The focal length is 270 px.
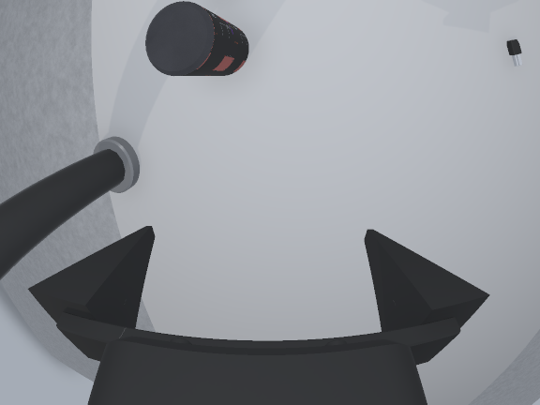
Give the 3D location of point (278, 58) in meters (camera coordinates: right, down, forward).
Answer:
(0.011, -0.167, 0.282)

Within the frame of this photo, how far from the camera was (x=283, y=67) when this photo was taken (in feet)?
0.937

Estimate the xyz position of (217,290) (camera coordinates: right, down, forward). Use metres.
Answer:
(-0.094, 0.158, 0.460)

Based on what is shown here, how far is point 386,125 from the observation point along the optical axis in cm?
29.4

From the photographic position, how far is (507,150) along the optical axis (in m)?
0.269

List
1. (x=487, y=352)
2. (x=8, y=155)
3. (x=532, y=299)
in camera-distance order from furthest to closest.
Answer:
(x=8, y=155)
(x=487, y=352)
(x=532, y=299)

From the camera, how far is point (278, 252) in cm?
39.9

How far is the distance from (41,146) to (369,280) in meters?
1.927

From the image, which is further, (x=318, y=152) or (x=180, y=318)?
(x=180, y=318)

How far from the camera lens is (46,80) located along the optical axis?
1.073m

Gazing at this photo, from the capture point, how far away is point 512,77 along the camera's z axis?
0.740 feet

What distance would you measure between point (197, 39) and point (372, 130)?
223mm

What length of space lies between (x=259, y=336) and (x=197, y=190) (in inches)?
12.77

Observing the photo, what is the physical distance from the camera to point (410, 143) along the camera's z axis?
29.7 centimetres

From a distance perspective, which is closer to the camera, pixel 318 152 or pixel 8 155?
pixel 318 152

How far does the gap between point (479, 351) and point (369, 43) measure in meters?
0.707

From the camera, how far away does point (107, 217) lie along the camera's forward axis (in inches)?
54.66

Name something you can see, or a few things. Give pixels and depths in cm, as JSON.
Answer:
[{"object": "can", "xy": [194, 42], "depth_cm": 17.9}, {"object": "plug", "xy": [515, 52], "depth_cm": 20.0}]
